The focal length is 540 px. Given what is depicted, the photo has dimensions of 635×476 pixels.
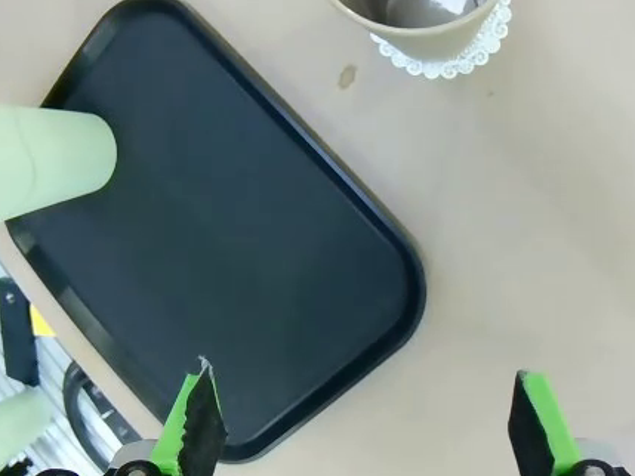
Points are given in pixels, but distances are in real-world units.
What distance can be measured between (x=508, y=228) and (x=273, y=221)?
165mm

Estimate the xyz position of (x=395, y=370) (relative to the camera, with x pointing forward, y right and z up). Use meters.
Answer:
(0.386, 0.057, -0.098)

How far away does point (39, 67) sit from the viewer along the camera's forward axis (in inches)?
16.71

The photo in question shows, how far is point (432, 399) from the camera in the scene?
1.257 feet

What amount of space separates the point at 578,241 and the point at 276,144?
221 millimetres

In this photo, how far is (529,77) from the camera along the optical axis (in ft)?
1.071

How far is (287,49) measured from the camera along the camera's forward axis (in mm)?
365

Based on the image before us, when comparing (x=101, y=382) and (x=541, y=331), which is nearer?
(x=541, y=331)

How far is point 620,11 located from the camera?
30.1cm

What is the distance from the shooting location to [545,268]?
34.6cm

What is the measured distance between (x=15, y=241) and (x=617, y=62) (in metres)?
0.512

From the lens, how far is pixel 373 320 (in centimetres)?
38.0

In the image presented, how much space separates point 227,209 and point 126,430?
397mm

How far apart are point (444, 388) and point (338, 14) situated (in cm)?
28.1

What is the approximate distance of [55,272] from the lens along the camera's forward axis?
1.471 ft

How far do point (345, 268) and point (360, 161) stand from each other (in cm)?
7.5

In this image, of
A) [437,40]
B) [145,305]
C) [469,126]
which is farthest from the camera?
[145,305]

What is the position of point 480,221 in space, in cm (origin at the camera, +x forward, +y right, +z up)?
(35.2, 11.0, 1.2)

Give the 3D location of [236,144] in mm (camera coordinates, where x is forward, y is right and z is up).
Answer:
(383, -59, 68)

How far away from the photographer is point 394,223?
352 mm

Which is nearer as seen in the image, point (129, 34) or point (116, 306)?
point (129, 34)

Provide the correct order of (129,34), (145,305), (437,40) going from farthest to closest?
1. (145,305)
2. (129,34)
3. (437,40)

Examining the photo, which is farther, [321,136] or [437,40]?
[321,136]
